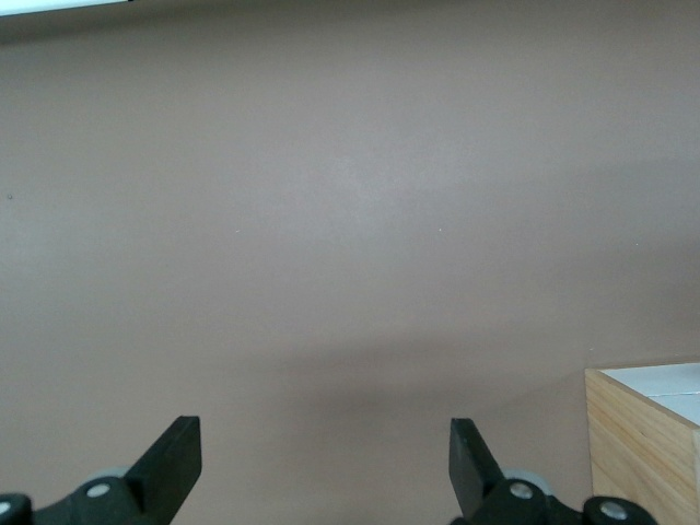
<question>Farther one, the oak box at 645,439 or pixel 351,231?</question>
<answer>Pixel 351,231 is further.</answer>
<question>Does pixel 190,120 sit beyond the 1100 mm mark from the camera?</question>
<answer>No</answer>
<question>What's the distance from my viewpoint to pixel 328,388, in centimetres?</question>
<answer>I'd estimate 58.6 cm.</answer>
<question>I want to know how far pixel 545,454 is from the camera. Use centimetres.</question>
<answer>Depth: 57.4 cm.</answer>
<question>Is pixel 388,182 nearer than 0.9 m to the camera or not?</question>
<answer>Yes</answer>
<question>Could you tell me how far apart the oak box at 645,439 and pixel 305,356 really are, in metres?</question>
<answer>It comes to 0.402 m.</answer>
